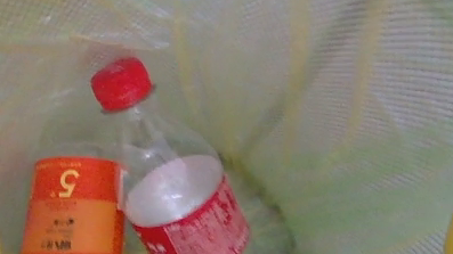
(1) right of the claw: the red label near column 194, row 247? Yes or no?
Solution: No
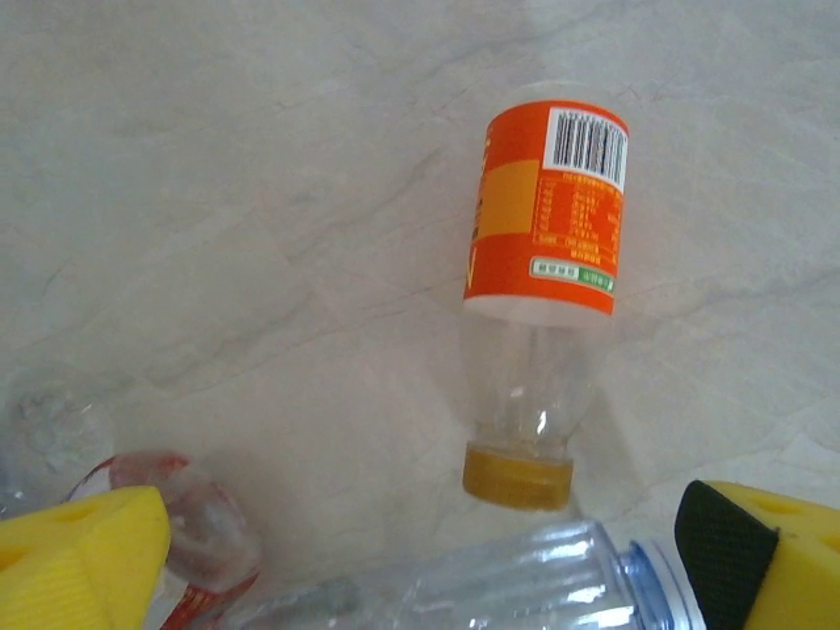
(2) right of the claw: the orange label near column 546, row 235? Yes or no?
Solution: Yes
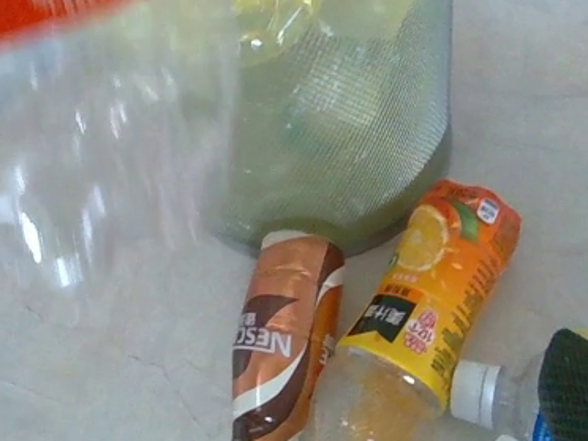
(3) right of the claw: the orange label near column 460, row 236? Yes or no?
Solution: Yes
